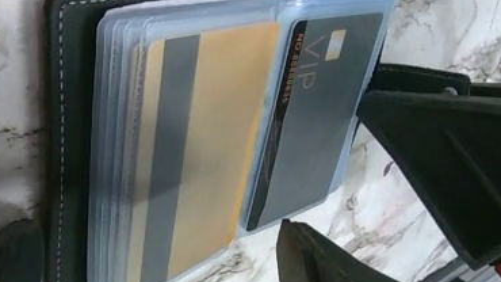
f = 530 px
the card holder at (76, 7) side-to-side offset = left 0.02 meters
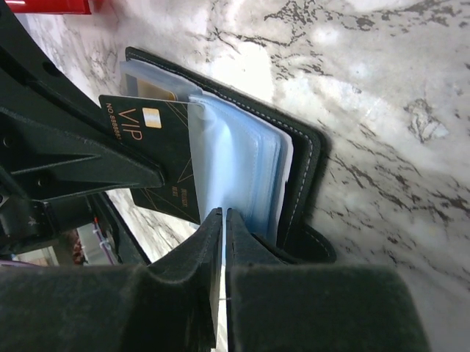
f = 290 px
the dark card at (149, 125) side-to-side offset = left 0.04 meters
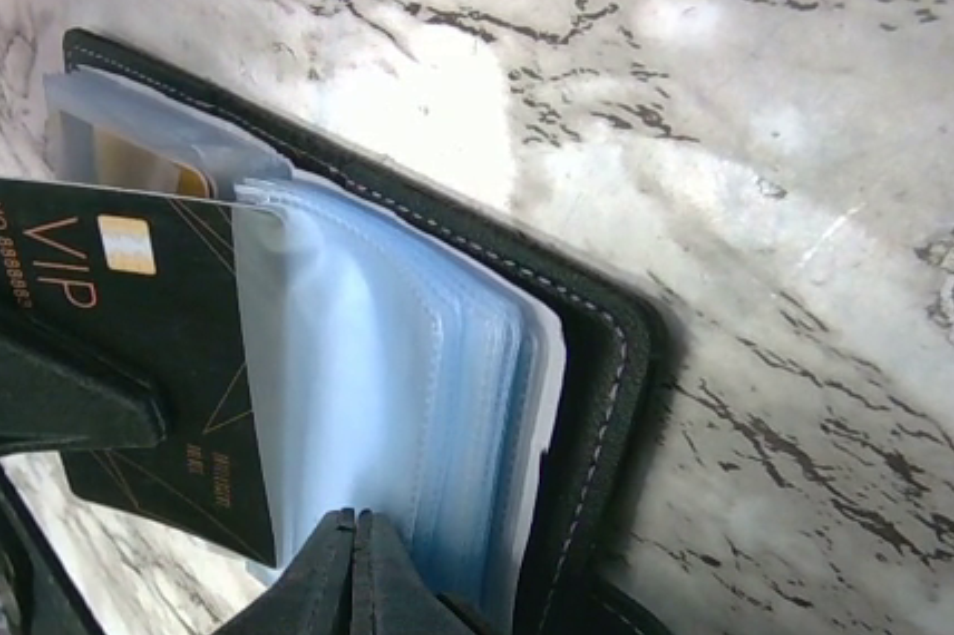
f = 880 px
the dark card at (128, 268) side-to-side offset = left 0.04 meters
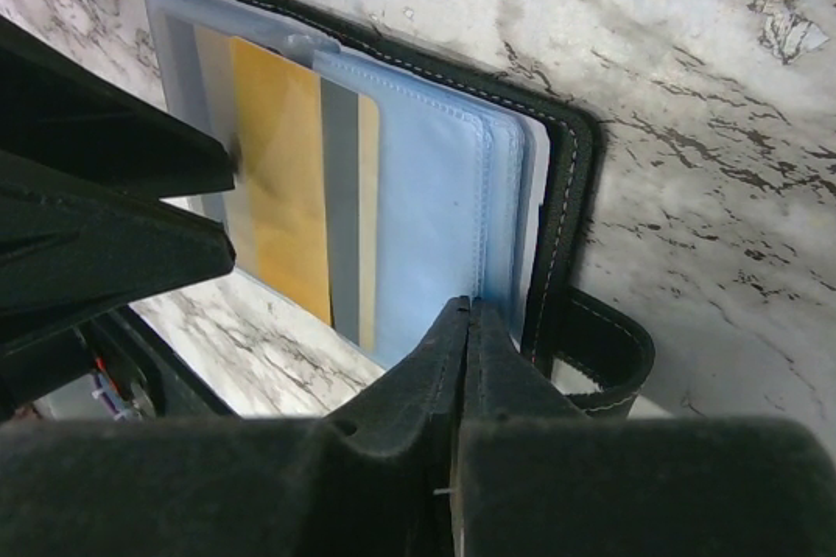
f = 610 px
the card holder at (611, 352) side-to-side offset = right 0.03 meters
